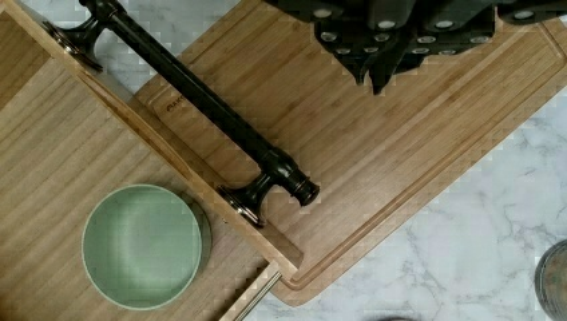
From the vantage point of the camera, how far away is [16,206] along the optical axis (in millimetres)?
455

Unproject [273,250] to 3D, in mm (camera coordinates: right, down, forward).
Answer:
(-13, 77, 337)

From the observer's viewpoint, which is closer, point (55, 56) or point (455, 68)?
point (55, 56)

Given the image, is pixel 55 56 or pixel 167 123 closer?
pixel 55 56

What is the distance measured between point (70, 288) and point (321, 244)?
0.898 feet

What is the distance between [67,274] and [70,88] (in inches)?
8.03

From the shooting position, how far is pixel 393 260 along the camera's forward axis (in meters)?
0.442

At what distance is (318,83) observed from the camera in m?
0.453

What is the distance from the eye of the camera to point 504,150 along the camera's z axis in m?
0.442

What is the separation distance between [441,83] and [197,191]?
0.921 ft

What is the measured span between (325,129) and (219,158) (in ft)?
0.392

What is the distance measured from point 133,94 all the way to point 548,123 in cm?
45.3

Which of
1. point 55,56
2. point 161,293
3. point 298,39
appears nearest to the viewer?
point 55,56

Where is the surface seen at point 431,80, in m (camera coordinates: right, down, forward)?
(0.152, -0.081, 0.444)

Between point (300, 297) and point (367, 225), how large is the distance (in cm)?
10.3

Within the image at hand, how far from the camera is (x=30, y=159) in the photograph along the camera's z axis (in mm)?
459

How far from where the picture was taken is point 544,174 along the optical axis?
0.437 meters

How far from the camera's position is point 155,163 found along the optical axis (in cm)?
45.0

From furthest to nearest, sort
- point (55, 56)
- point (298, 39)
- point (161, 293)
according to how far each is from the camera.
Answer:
point (298, 39), point (161, 293), point (55, 56)

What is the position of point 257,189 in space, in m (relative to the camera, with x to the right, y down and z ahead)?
(-0.029, 0.029, 0.366)

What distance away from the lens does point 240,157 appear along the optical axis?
1.473 feet

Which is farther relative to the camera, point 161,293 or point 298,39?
point 298,39

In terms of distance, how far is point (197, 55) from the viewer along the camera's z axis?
467 mm
